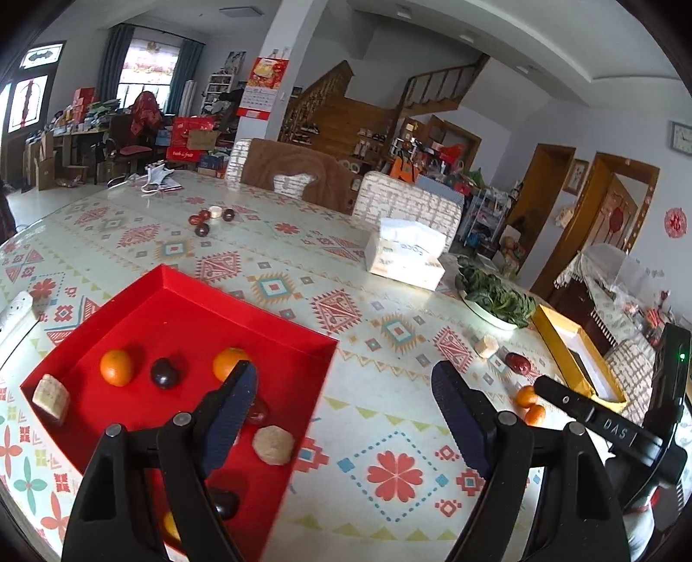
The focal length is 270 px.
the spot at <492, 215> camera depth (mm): 3534
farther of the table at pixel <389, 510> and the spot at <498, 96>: spot at <498, 96>
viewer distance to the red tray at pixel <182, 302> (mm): 273
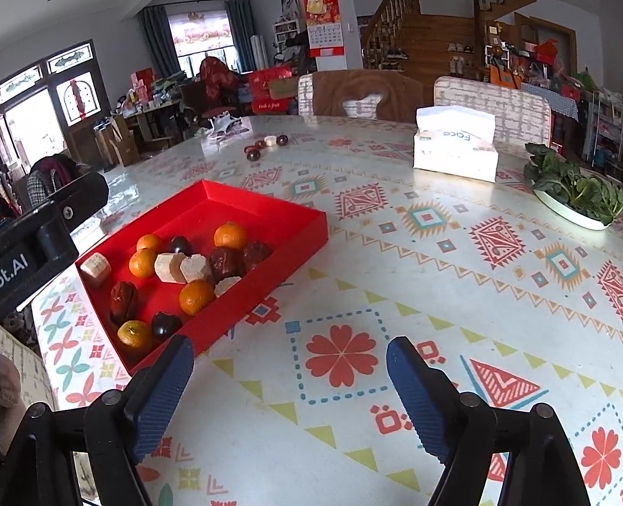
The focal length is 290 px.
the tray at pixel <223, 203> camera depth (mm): 407
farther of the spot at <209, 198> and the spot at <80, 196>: spot at <209, 198>
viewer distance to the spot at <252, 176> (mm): 485
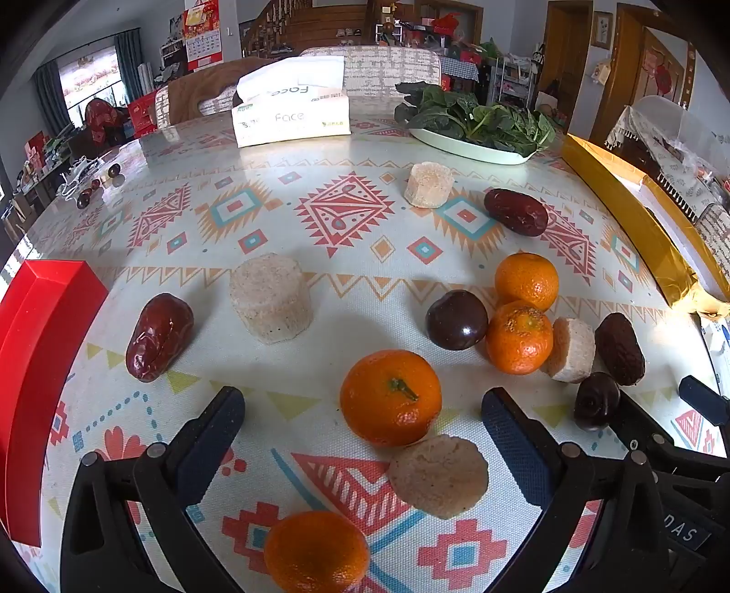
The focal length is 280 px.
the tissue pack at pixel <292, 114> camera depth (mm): 255
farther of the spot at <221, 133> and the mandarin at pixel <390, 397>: spot at <221, 133>
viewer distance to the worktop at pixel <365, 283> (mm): 153
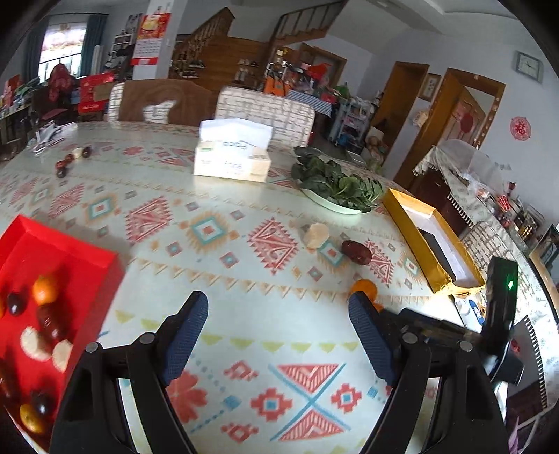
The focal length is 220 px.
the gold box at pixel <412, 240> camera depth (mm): 400
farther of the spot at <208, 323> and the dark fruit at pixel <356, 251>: dark fruit at pixel <356, 251>
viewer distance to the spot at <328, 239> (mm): 343
